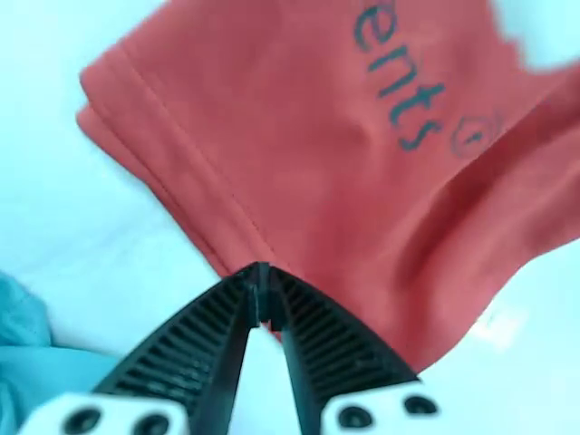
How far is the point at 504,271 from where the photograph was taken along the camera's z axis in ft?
0.546

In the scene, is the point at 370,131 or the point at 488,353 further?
the point at 488,353

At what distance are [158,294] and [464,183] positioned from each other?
0.130 meters

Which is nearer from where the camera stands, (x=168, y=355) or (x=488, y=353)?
(x=168, y=355)

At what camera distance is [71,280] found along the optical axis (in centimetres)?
16.7

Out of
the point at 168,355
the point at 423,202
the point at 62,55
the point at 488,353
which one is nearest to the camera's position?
the point at 168,355

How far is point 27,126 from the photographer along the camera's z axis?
14.1 cm

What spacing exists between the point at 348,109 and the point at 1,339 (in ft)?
0.532

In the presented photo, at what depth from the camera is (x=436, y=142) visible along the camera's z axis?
5.77 inches

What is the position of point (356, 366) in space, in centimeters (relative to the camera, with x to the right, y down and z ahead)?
(1.4, 3.2, 8.7)

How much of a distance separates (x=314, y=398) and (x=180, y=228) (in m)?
0.096

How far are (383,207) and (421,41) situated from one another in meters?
0.058

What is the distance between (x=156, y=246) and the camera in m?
0.161

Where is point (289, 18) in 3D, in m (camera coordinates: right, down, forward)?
(0.000, -0.062, 0.128)

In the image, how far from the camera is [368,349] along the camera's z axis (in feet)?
0.300

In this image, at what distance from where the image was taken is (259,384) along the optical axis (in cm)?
19.2

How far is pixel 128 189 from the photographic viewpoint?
15.1 cm

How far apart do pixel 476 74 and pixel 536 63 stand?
0.020m

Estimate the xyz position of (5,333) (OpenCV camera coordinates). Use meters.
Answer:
(-0.114, 0.047, 0.164)

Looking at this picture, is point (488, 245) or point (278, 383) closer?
point (488, 245)

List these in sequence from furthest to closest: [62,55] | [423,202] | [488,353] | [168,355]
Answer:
[488,353], [423,202], [62,55], [168,355]

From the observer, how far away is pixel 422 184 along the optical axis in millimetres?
152
